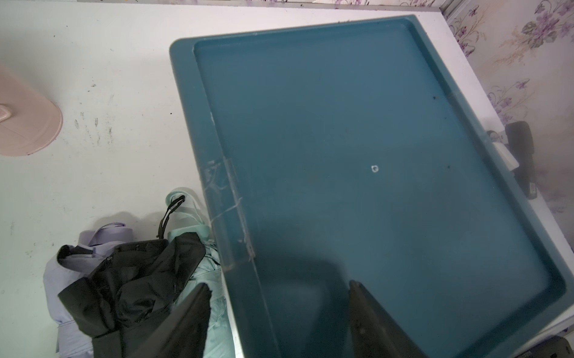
**For this image, is the camera closer to the surface at (197, 217) or not, when compared with the lilac umbrella located at (67, 276)? (yes/no)**
No

**Estimate the real-world distance between the surface at (260, 311) and the lilac umbrella located at (67, 276). Report lengths in m. Roughly is fine.**
About 0.23 metres

**Estimate the camera's range to the surface at (394, 160). Report lengths in m. Roughly is fine.**
About 0.13 metres

